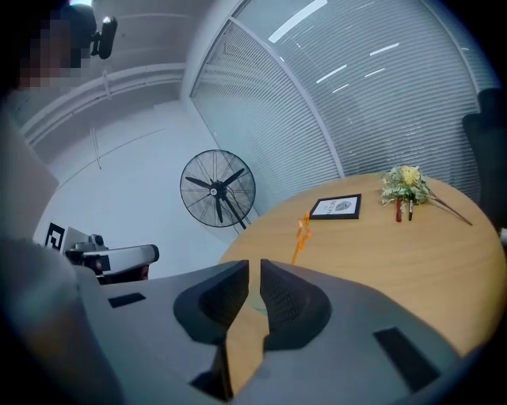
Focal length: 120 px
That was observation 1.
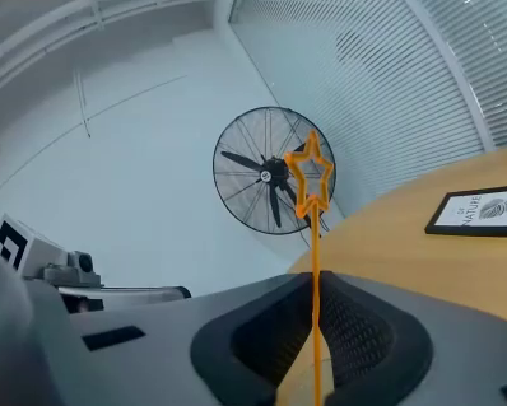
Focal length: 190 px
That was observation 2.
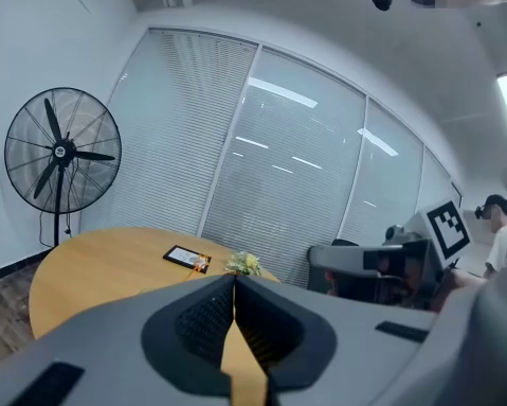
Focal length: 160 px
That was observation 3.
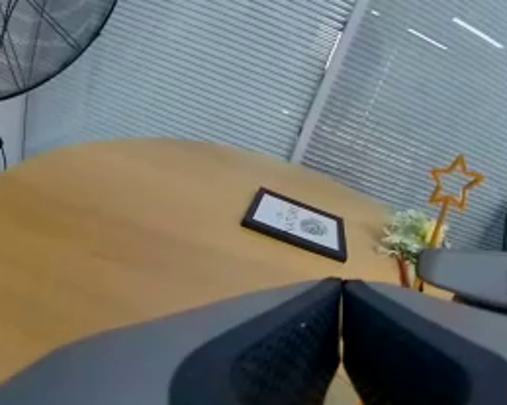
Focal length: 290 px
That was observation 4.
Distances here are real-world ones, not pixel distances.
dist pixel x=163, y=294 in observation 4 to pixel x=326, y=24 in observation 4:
82.8 centimetres.
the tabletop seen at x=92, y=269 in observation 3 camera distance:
34.4 centimetres.
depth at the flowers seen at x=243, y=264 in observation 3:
74.2 centimetres.
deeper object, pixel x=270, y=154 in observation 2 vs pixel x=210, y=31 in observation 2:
Pixel x=210, y=31 in observation 2.
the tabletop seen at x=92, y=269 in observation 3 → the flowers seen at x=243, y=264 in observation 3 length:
61.8 centimetres.
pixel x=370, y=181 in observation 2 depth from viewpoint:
97.6 centimetres.
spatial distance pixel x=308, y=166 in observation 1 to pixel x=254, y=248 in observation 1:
71.6 centimetres.
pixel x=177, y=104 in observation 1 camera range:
129.1 centimetres.
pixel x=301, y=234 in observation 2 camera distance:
149.6 centimetres.
